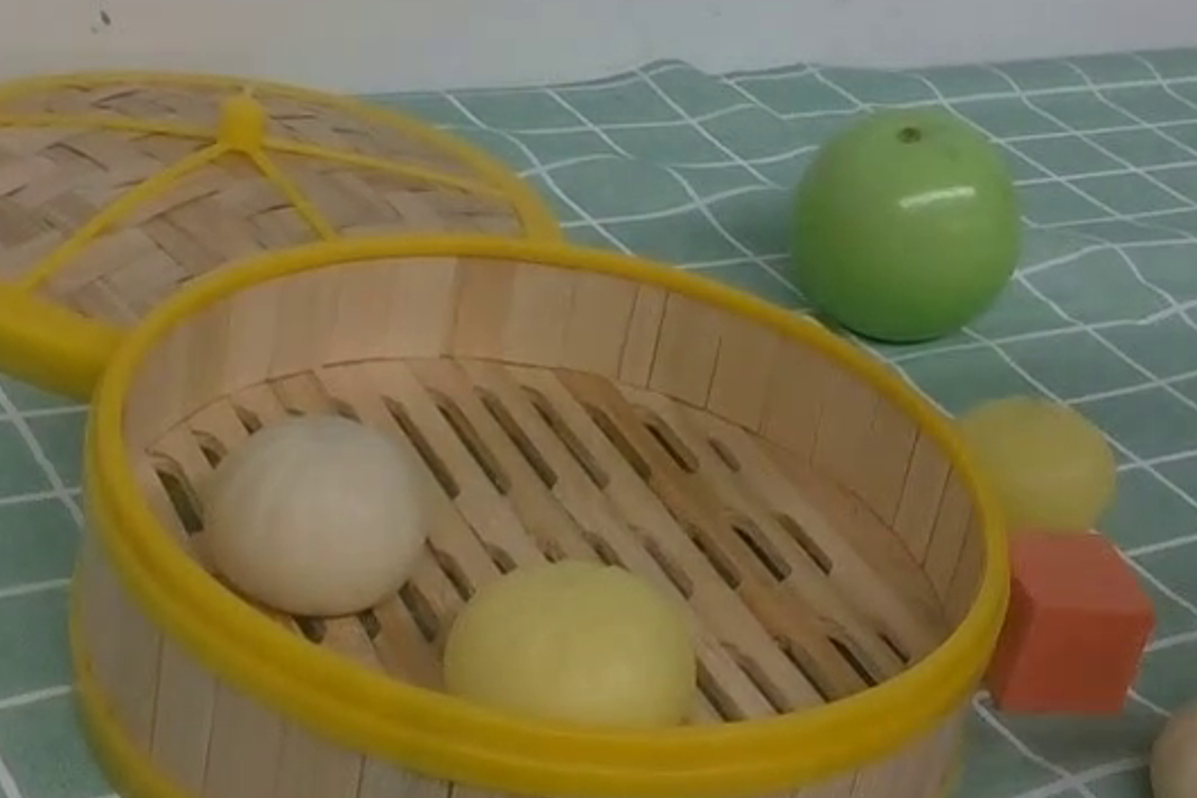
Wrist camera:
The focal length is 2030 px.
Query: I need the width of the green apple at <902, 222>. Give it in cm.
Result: About 7.5 centimeters
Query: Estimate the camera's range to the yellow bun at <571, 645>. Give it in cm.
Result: About 42.1 centimeters
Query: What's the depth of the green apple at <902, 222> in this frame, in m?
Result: About 0.661 meters
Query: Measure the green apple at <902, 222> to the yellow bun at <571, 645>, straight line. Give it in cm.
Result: About 28.6 centimeters
